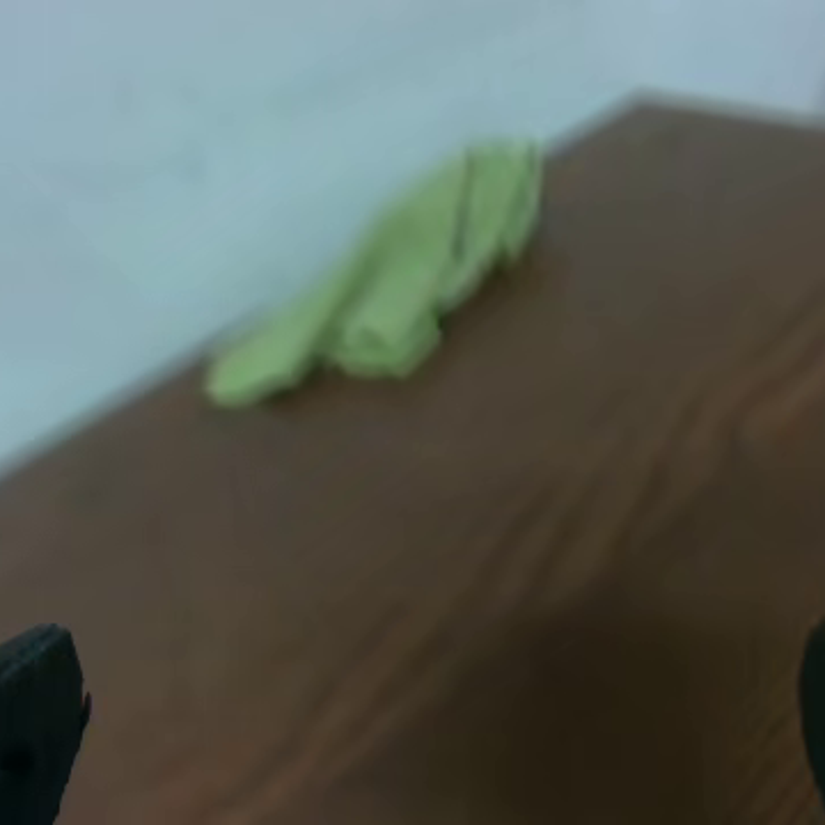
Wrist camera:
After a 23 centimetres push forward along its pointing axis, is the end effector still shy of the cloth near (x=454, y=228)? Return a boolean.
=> True
